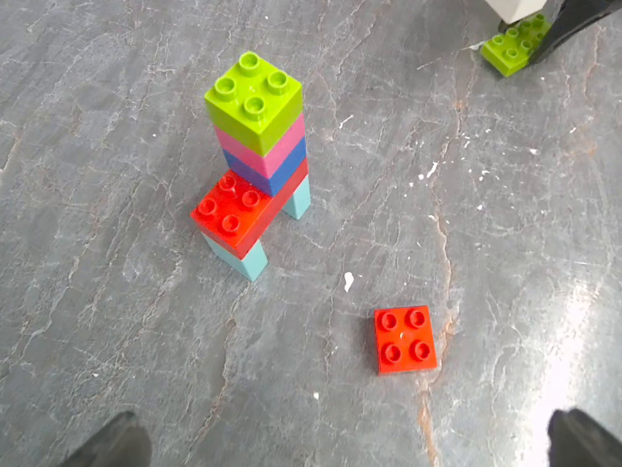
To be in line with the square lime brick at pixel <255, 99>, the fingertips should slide 40 mm left.
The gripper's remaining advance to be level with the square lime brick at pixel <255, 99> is 119 mm.
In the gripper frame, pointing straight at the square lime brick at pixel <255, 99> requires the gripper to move up.
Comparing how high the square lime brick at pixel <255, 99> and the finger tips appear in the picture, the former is higher.
